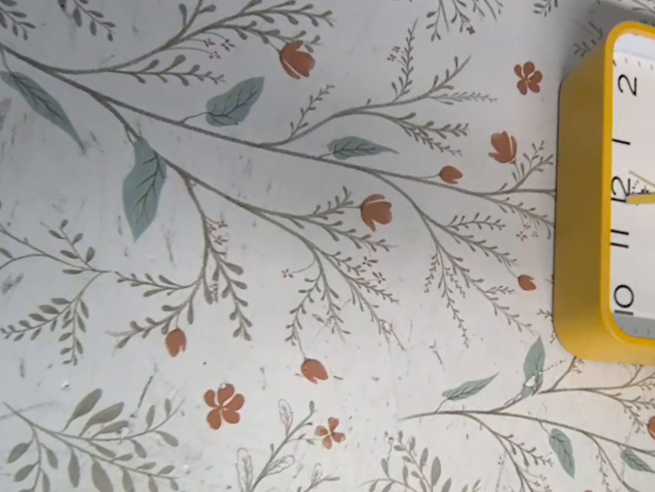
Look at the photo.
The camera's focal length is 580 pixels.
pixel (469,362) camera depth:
25.9 cm
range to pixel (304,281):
26.1 cm
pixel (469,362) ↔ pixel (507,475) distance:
5.2 cm
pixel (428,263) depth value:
26.9 cm
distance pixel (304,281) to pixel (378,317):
3.6 cm
